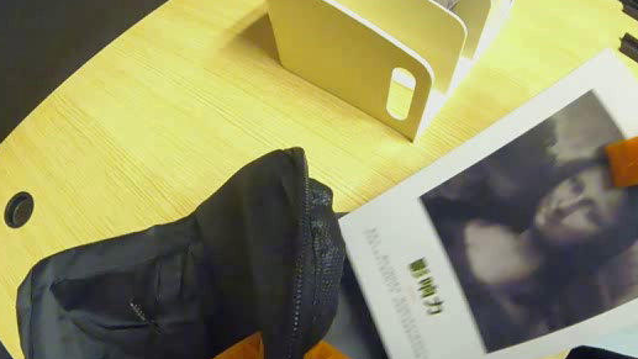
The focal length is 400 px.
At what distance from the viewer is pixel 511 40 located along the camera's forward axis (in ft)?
1.831

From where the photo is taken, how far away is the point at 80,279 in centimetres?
33.0

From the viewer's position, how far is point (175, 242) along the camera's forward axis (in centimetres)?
36.5

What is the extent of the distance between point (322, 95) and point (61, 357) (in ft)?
1.527

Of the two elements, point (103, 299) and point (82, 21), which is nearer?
point (103, 299)

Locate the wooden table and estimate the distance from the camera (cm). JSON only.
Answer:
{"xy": [148, 104], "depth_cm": 50.9}

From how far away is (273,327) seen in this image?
12.9cm

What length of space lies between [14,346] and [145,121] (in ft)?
1.279

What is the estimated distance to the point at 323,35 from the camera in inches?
16.01

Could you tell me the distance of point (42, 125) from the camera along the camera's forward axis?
1.634 feet

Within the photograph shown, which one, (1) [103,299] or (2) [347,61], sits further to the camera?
(2) [347,61]

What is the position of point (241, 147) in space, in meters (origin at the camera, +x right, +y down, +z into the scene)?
(-0.094, -0.045, 0.472)

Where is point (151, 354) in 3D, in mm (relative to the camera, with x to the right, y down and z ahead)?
(-150, 184, 306)

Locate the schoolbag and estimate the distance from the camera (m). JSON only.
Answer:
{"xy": [185, 300], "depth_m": 0.336}

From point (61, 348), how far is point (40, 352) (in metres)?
0.024

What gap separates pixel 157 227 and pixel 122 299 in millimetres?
92

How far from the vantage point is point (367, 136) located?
47.9cm

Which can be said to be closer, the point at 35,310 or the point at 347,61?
the point at 35,310

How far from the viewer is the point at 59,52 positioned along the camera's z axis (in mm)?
483
